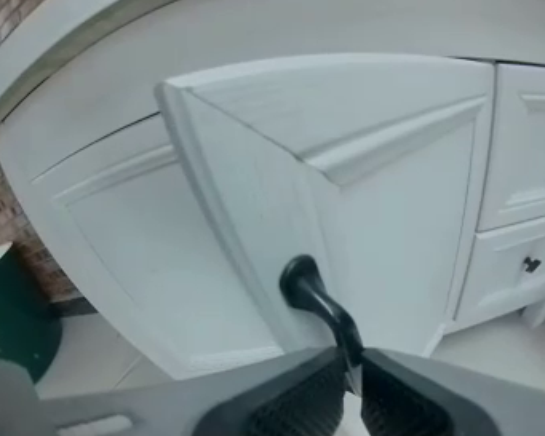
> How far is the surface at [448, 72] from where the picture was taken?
approximately 16.6cm
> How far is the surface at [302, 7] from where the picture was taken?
approximately 16.4cm
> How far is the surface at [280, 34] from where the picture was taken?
approximately 18.0cm
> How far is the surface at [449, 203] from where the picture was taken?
approximately 23.7cm
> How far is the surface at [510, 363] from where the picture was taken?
approximately 36.4cm
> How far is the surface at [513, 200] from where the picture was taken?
approximately 21.9cm
